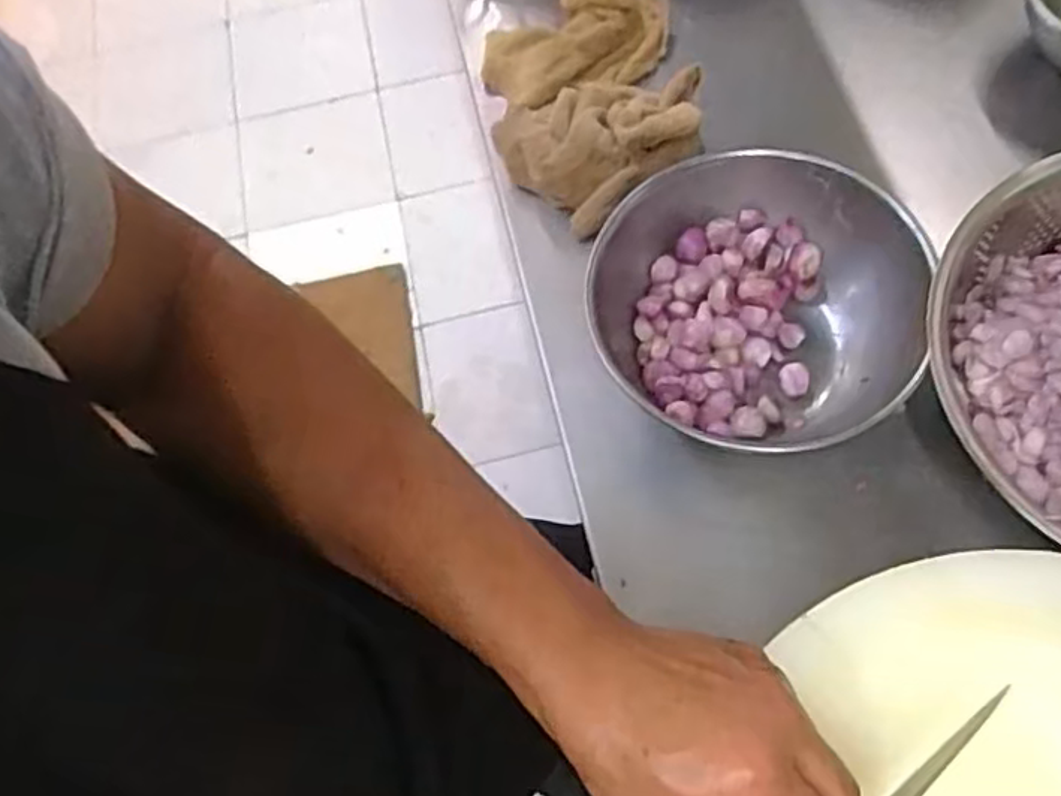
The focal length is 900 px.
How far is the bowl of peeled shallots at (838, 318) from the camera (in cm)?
61.6
